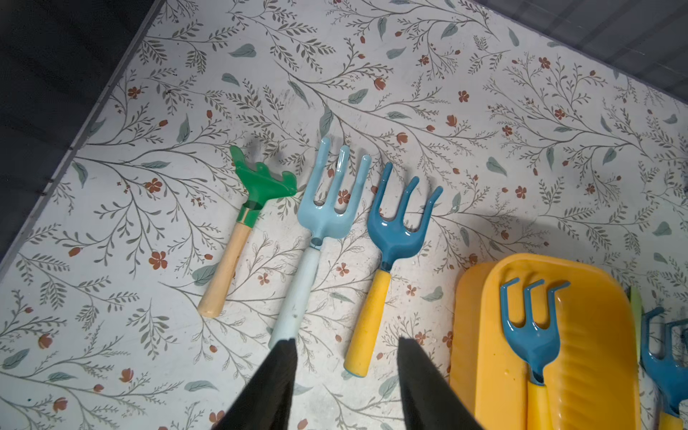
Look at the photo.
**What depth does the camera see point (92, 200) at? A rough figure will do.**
10 in.

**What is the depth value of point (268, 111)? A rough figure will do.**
11 in.

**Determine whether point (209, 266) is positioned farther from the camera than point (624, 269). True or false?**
False.

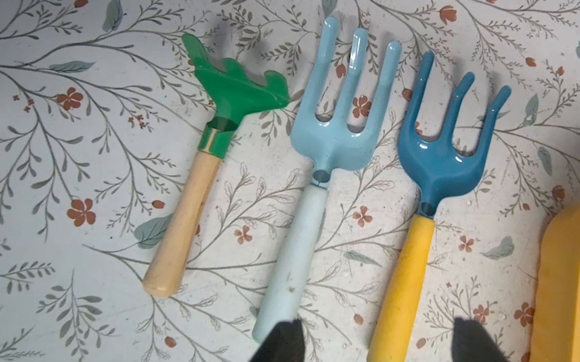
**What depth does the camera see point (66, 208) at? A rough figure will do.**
11 in.

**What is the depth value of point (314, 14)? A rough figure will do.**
11 in.

